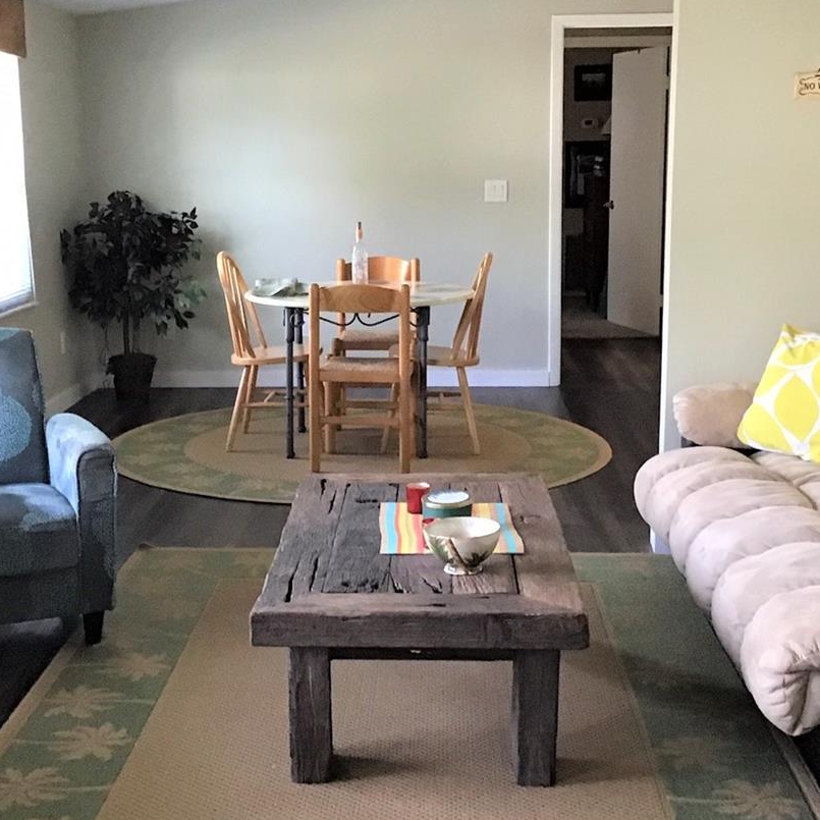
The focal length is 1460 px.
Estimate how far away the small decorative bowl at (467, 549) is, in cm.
348.9
